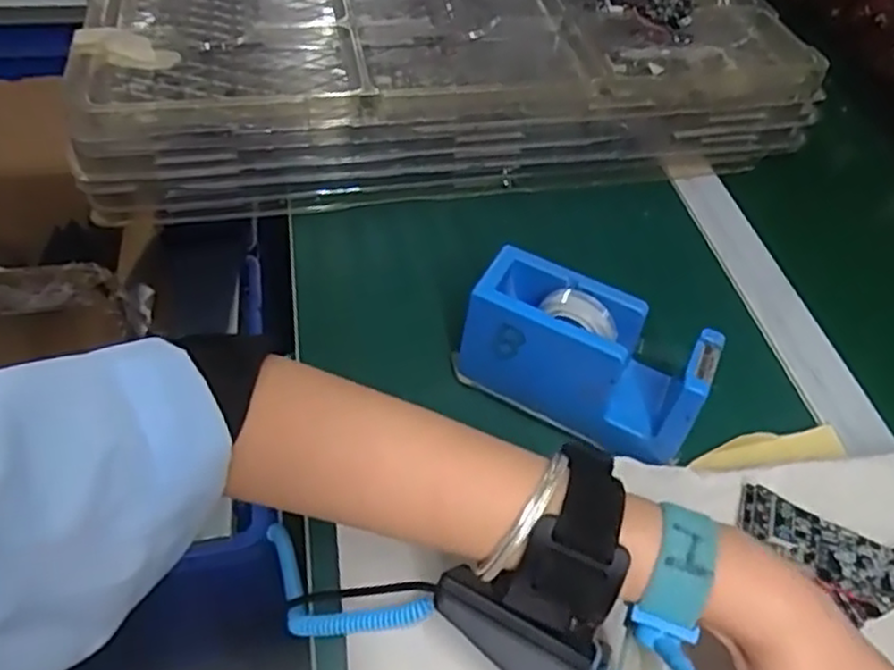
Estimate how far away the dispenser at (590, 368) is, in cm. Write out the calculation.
Opposite edges: (468, 299), (706, 400)
Actual span ≈ 14.1 cm
Span in the image = √((706 - 468)² + (400 - 299)²) = 259 px
Focal length ≈ 720 px
Distance = focal length × actual span / span in the image = 720 × 14.1 / 259 = 39.2 cm
